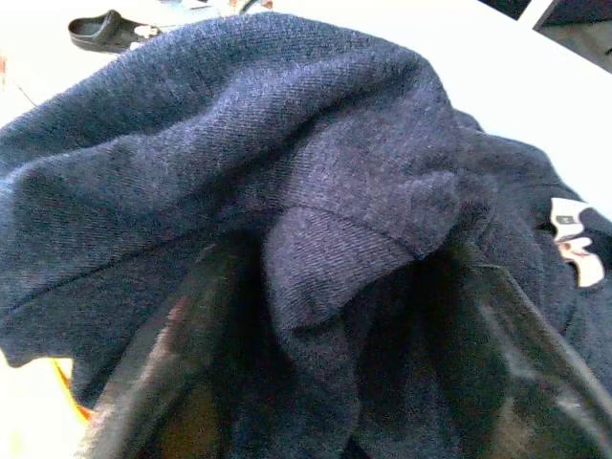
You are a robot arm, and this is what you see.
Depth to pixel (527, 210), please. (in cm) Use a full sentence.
The distance between the lens and pixel (527, 210) is 15.8 cm.
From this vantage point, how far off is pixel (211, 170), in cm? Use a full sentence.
From the lens, pixel (211, 170) is about 7.5 cm away.
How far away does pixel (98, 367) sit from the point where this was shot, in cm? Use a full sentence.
By my estimate, pixel (98, 367) is 8.2 cm from the camera.
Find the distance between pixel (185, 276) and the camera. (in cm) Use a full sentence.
The estimated depth of pixel (185, 276) from the camera is 8.1 cm.
